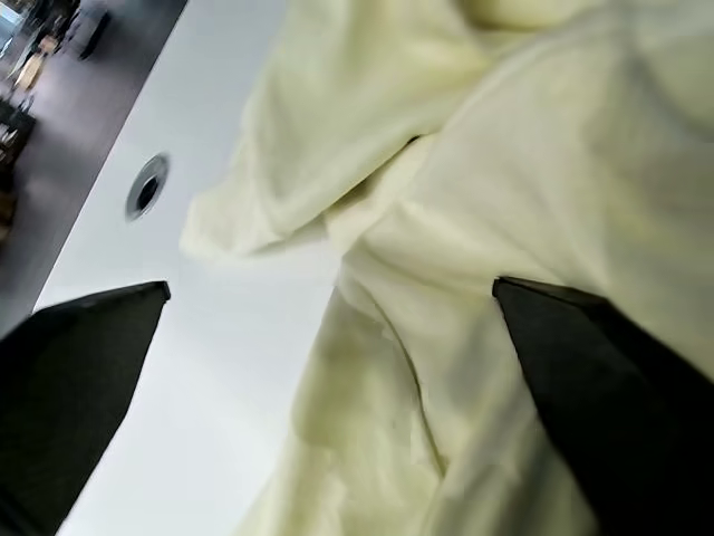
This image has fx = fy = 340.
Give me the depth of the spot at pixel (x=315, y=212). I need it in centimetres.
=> 16.3
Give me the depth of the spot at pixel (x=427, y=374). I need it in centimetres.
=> 11.2
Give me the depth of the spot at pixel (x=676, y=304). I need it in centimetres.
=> 7.6
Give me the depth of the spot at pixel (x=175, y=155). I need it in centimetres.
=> 30.3
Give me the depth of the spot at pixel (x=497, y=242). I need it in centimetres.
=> 10.4
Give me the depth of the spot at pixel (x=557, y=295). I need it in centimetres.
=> 7.3
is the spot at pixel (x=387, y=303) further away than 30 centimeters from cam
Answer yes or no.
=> No.
